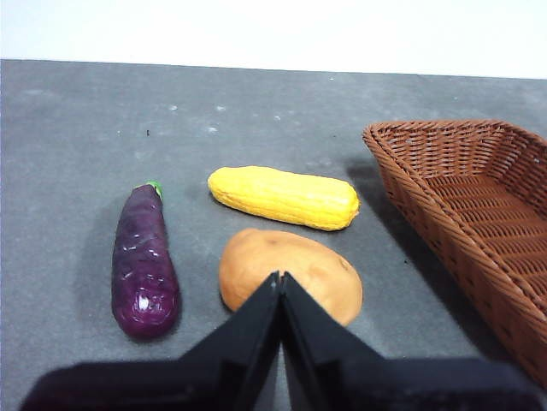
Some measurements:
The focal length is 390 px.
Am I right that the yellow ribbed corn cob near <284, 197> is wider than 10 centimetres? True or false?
false
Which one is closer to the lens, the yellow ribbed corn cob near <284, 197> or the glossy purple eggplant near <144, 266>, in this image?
the glossy purple eggplant
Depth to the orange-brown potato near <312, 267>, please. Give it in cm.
23 centimetres
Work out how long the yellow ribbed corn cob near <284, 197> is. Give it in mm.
137 millimetres
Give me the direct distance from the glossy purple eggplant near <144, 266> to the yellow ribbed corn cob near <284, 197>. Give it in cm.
13 centimetres
